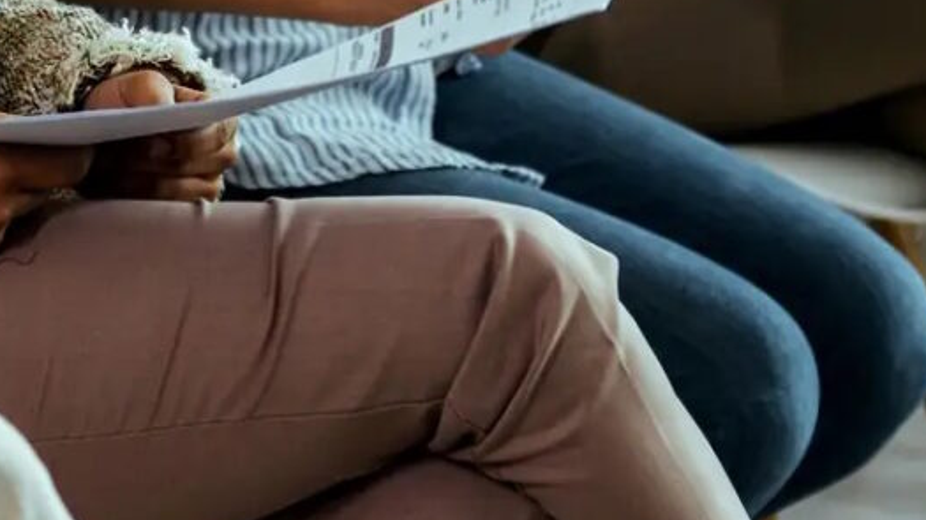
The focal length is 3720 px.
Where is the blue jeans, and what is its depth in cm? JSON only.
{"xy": [708, 270], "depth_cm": 180.5}
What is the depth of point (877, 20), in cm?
205.3
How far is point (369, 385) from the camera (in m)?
1.568
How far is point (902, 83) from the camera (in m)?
2.065
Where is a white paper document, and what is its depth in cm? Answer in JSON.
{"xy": [373, 53], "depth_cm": 151.4}
